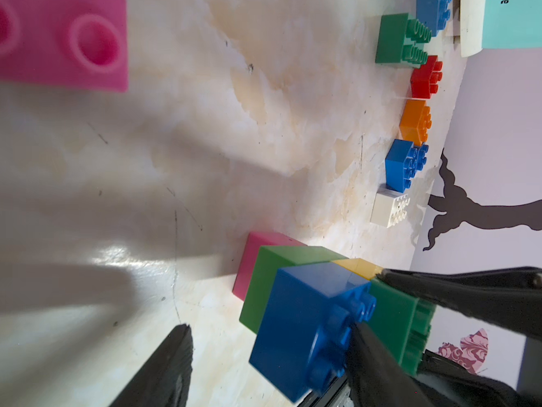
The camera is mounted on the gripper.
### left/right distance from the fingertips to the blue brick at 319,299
For the blue brick at 319,299: 16 mm to the right.

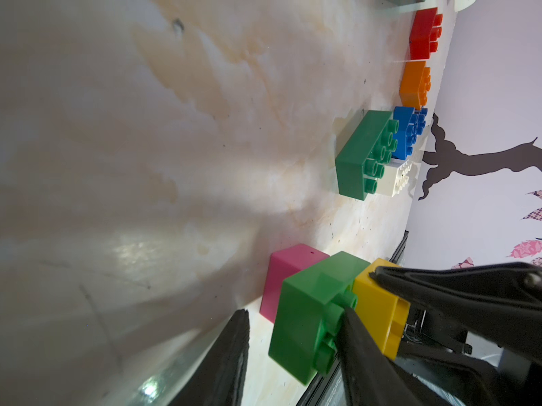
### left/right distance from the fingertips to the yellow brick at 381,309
For the yellow brick at 381,309: 38 mm to the right.

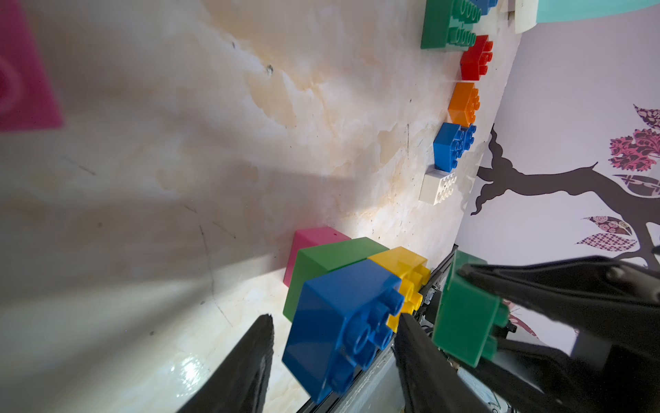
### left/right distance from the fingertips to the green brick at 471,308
For the green brick at 471,308: 61 mm to the right.

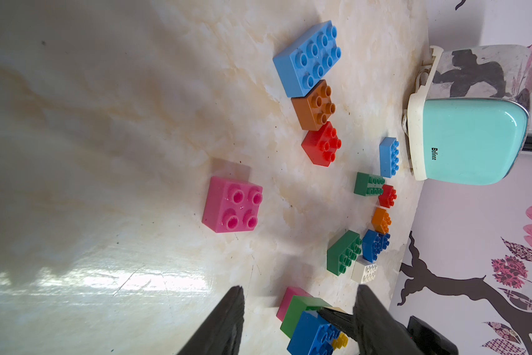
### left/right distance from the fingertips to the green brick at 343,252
For the green brick at 343,252: 64 mm to the right.

